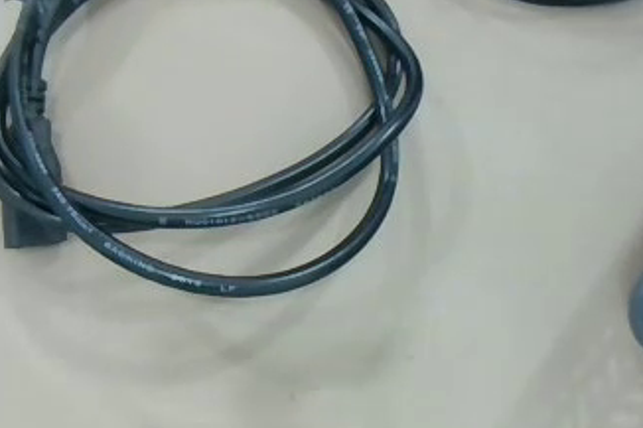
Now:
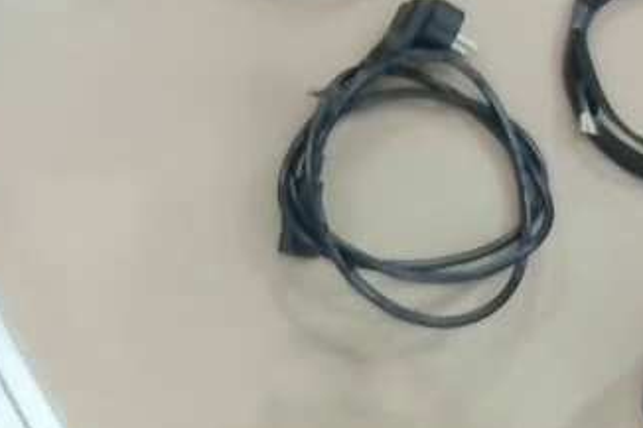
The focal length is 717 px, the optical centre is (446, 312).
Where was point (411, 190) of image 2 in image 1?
[192, 96]
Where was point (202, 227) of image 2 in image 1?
out of view
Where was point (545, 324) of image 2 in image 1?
[452, 244]
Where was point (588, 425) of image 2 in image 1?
[562, 379]
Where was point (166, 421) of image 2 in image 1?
out of view
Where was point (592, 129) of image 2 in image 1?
out of view
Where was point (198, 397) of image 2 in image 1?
out of view
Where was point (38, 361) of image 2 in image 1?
out of view
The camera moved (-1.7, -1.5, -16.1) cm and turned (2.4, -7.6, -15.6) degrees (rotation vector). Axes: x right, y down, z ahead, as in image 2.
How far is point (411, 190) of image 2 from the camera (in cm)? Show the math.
Same point in image 1: (192, 96)
Lens distortion: too large to triangulate
Estimated depth ~ 42.1 cm
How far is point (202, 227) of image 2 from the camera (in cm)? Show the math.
Same point in image 1: out of view, so can't triangulate
Estimated depth ~ 40.0 cm
